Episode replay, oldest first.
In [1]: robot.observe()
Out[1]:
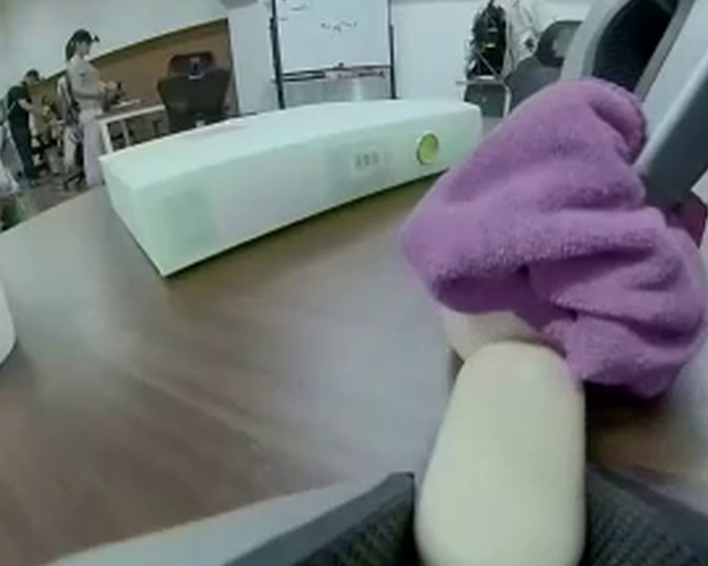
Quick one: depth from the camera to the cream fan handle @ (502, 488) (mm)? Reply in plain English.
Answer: The depth of the cream fan handle @ (502, 488) is 80 mm.
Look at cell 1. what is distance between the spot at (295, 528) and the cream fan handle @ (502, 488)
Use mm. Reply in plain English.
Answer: A string stretched from the spot at (295, 528) to the cream fan handle @ (502, 488) would measure 45 mm.
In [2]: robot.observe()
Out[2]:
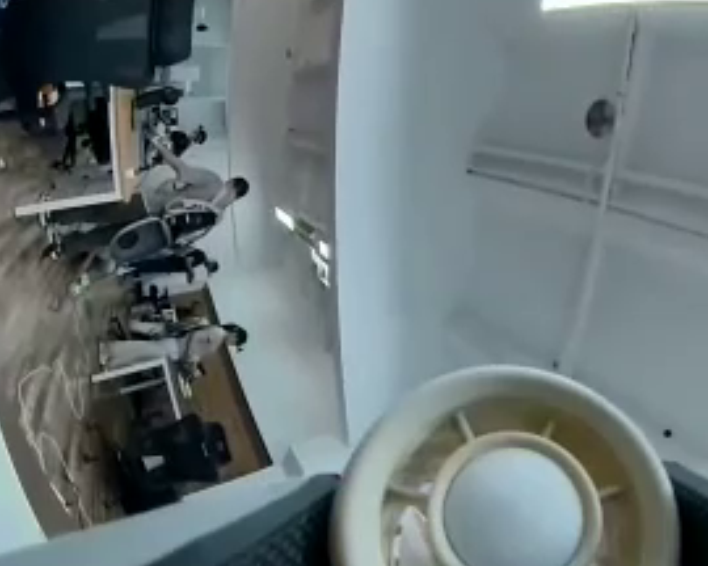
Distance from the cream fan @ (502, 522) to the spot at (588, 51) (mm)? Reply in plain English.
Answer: The spot at (588, 51) and the cream fan @ (502, 522) sit about 3233 mm from each other.
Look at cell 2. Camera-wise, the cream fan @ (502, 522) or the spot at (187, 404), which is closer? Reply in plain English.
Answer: When the cream fan @ (502, 522) and the spot at (187, 404) are compared by distance to the camera, the closer is the cream fan @ (502, 522).
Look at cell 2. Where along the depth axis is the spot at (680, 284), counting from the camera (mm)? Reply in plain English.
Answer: The picture puts the spot at (680, 284) at a depth of 1904 mm.
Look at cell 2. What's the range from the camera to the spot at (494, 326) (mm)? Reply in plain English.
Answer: The z-distance from the camera to the spot at (494, 326) is 3560 mm.
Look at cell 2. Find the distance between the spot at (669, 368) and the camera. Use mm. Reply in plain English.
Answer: The spot at (669, 368) appears at a camera distance of 2026 mm.
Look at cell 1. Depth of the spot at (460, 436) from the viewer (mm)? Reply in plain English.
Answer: The spot at (460, 436) is at a depth of 98 mm.
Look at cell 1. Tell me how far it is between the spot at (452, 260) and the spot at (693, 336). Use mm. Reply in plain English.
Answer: Measured point to point, the spot at (452, 260) and the spot at (693, 336) are 75 mm apart.
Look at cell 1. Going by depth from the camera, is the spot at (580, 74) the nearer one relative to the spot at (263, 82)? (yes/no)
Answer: Yes
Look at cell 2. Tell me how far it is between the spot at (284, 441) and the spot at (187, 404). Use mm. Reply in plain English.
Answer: From the spot at (284, 441) to the spot at (187, 404) it is 1046 mm.
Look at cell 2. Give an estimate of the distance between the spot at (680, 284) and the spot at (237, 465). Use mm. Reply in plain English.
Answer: The spot at (680, 284) and the spot at (237, 465) sit about 4186 mm from each other.
